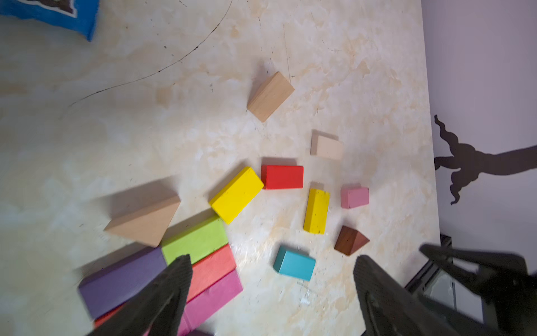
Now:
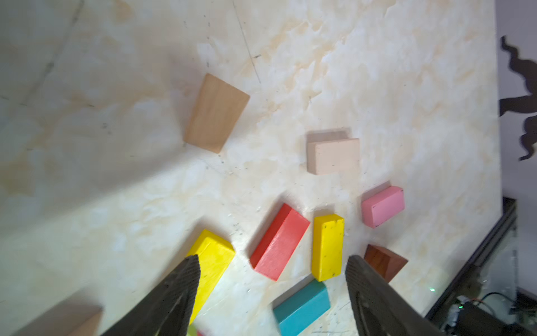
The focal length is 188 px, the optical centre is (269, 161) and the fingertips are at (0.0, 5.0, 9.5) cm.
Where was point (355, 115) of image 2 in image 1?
[341, 129]
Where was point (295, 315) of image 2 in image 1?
[288, 262]
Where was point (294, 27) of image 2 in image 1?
[313, 68]
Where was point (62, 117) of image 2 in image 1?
[193, 73]
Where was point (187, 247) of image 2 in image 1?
[233, 174]
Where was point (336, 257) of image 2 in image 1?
[322, 218]
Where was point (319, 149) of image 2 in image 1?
[320, 138]
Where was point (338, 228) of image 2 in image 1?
[325, 197]
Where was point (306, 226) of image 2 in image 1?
[304, 188]
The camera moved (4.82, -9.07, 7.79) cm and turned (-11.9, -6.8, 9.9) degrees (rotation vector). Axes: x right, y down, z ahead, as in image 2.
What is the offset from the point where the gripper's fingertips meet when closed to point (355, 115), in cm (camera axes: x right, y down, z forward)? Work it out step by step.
Match in image 1: (341, 129)
Lens distortion: small
Corrected for the turn = (341, 129) rotated by (11.9, 6.8, -9.9) degrees = (363, 68)
Disparity in y = 68 - 115 = -47 px
Pixels from centre = 68 - 161 = -93 px
Depth = (focal length * move down - pixels from centre * move ahead) / disparity = (188 * (-9.07) - (-93) * 7.79) / (-47) = (-1705.16 - (-724.47)) / (-47) = -980.69 / (-47) = 20.9 cm
Right of the camera ~ 9.5 cm
Down from the camera ~ -4.8 cm
From the fingertips = (right, down, depth) - fingertips = (9.5, -4.8, 20.9) - (0.0, 5.0, 9.5) = (9.5, -9.8, 11.4) cm
Would the fingertips close on that exact spot? no
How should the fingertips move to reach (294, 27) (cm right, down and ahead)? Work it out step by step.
Match in image 1: (313, 68)
Lens distortion: small, but non-square pixels can throw off triangulation
Depth ~ 16.9 cm
Right of the camera ~ 2.2 cm
Down from the camera ~ -11.3 cm
From the fingertips = (right, down, depth) - fingertips = (2.2, -11.3, 16.9) - (0.0, 5.0, 9.5) = (2.2, -16.3, 7.4) cm
Would the fingertips close on that exact spot? no
